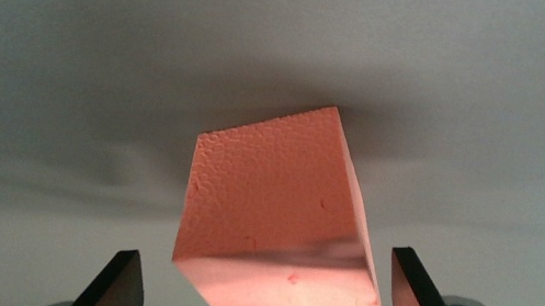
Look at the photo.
<question>lateral delta fingertips to the orange block at 272,248
I need it in centimetres. Digits only. Positive means right.</question>
<answer>0.3</answer>
